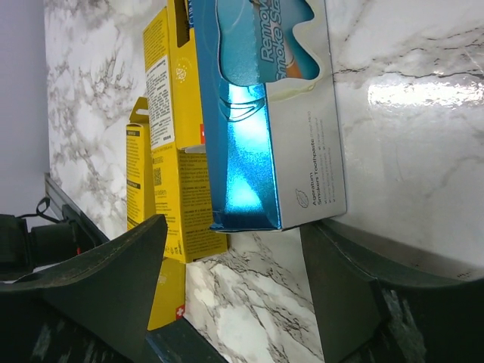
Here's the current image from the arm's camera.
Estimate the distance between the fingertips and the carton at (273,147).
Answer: About 0.051 m from the carton at (273,147).
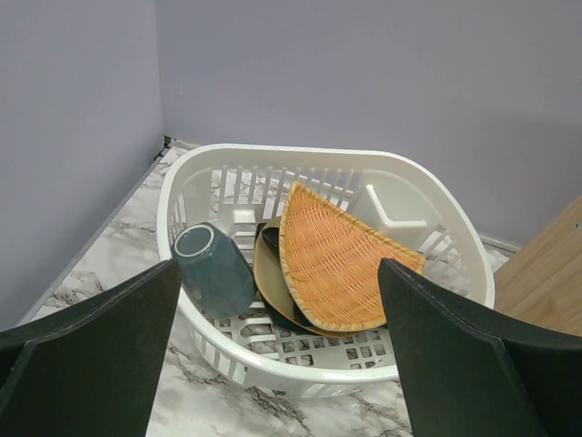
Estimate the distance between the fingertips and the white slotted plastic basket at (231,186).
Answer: About 0.406 m from the white slotted plastic basket at (231,186).
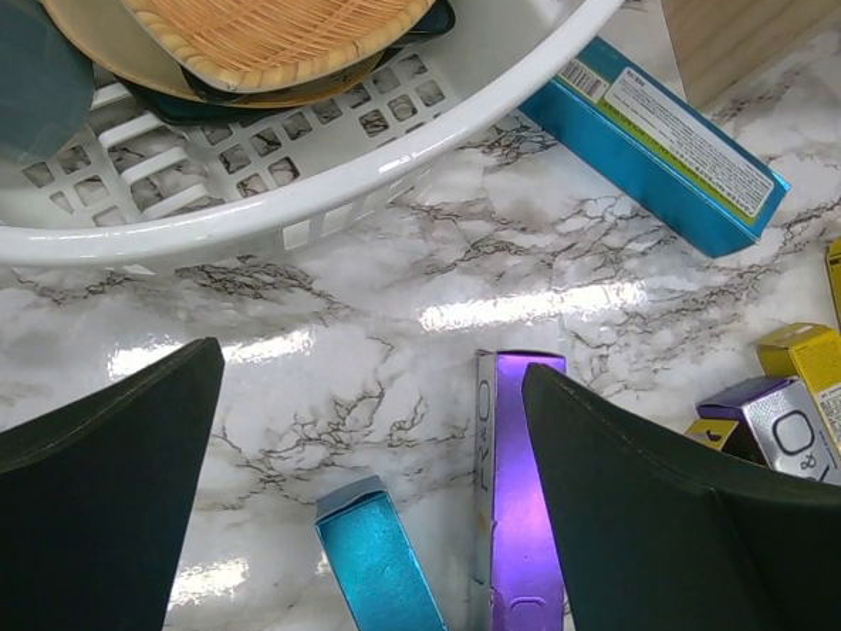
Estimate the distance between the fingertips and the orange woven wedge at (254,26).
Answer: About 0.202 m from the orange woven wedge at (254,26).
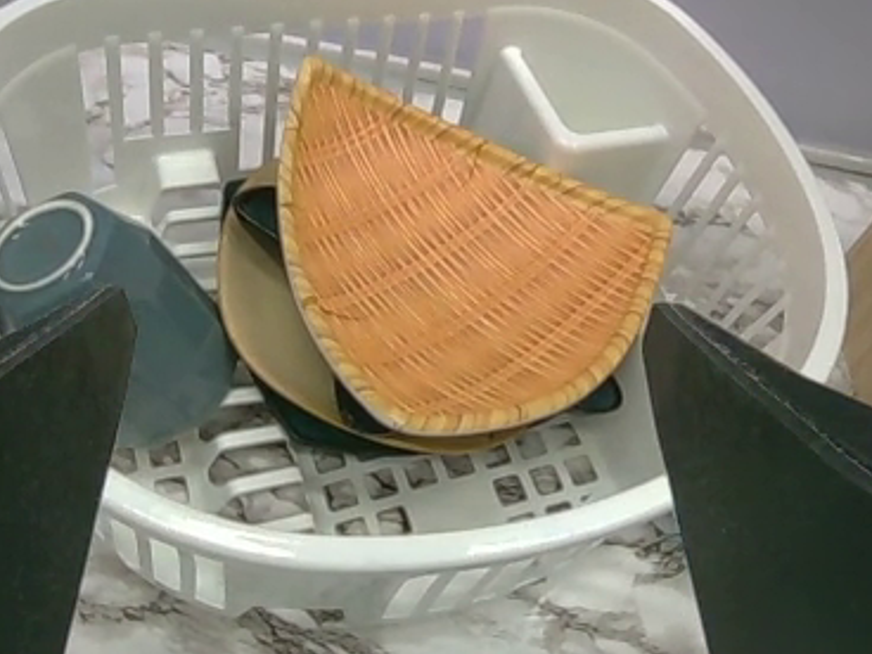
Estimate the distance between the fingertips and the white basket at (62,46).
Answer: About 0.375 m from the white basket at (62,46).
